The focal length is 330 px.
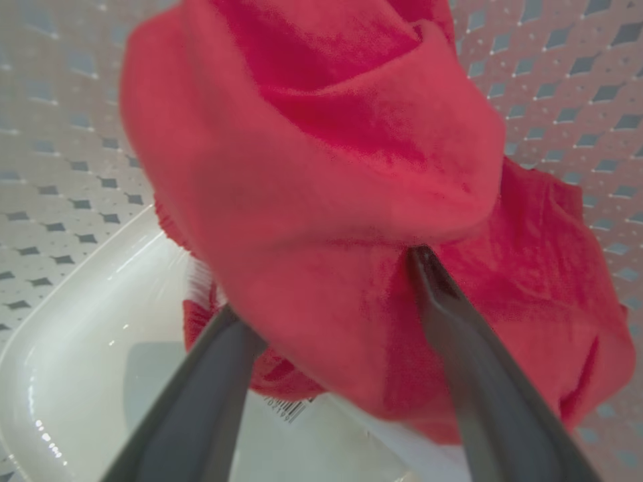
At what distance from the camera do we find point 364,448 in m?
0.158

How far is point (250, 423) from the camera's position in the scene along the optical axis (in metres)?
0.166

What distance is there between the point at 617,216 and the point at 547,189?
0.028 meters

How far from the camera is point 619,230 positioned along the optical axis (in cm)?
11.3

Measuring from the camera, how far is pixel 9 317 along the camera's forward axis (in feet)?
0.502

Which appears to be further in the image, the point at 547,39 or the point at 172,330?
the point at 172,330

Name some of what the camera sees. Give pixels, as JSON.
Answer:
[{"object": "printed barcode label", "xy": [291, 406]}]

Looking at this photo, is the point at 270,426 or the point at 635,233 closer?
the point at 635,233

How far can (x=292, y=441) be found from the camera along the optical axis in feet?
0.546

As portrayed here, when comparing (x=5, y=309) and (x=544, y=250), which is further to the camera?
(x=5, y=309)

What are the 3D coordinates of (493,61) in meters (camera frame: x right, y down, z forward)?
(0.063, -0.066, 0.110)

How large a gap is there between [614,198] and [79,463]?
256 mm

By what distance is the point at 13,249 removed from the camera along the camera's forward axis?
0.134 metres

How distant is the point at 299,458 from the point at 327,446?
0.59 inches

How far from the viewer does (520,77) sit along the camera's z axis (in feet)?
0.352

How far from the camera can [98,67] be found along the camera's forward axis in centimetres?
10.0

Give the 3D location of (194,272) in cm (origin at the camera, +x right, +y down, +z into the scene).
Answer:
(-6.0, 1.5, 16.5)

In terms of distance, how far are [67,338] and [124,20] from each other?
146mm
